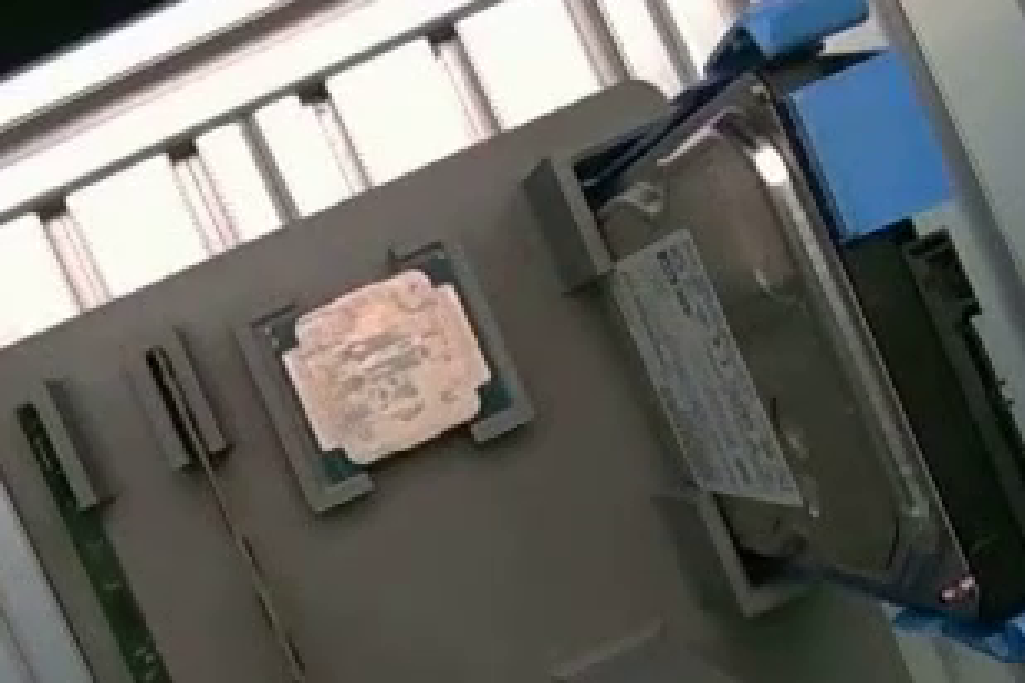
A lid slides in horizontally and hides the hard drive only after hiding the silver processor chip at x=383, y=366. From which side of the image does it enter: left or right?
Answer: Left
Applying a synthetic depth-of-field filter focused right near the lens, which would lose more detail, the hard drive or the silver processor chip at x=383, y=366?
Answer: The silver processor chip
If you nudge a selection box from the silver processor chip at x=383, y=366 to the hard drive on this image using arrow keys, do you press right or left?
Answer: Right
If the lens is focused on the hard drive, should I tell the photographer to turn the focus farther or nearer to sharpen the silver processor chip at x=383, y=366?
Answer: Farther
